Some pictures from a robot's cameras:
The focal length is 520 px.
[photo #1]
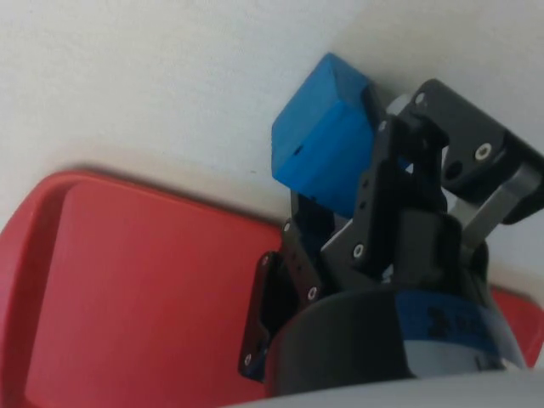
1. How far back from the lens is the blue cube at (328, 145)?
21.9 centimetres
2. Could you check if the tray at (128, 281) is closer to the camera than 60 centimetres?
Yes
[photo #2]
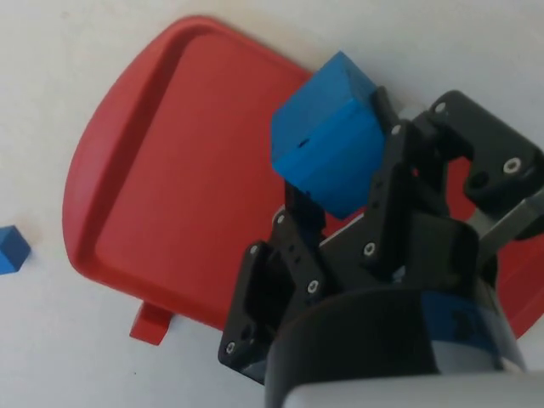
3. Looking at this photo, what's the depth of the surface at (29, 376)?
56.4 centimetres
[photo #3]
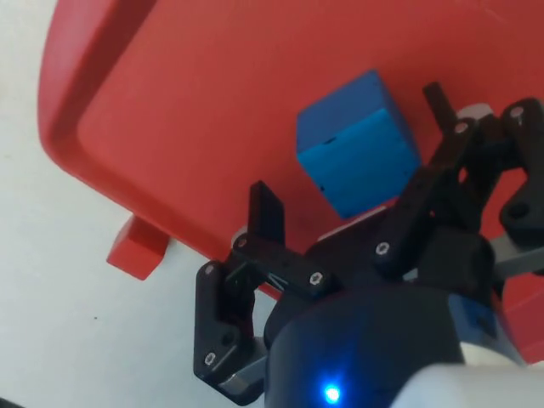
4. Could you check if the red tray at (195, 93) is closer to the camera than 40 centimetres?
Yes
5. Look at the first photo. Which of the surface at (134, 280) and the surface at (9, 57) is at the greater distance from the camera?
The surface at (134, 280)
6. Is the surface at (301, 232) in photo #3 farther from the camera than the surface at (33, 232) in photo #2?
No
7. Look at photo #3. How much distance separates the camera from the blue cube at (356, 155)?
23.5 centimetres
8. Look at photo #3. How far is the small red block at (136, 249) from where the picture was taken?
32.9 centimetres
